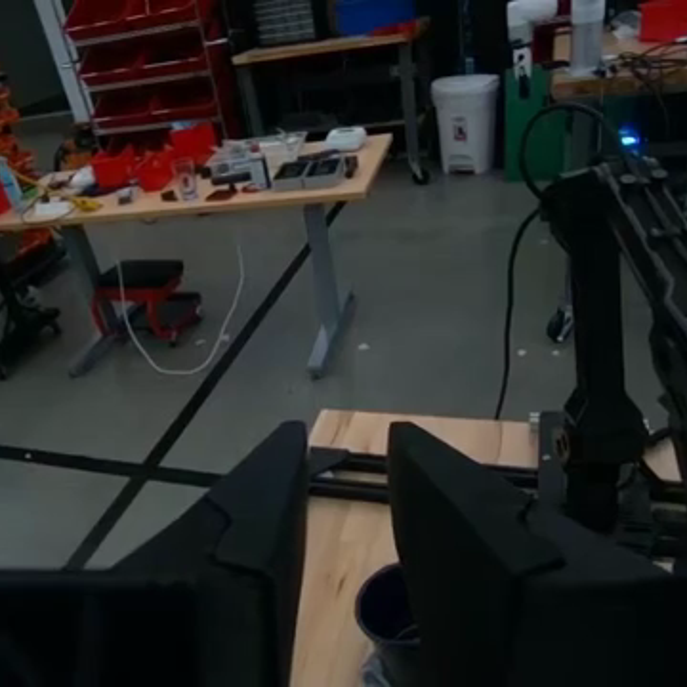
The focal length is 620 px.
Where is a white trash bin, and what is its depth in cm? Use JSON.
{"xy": [464, 94], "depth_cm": 460.0}
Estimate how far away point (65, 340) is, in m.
3.528
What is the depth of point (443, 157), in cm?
498.0
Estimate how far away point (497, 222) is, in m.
3.937
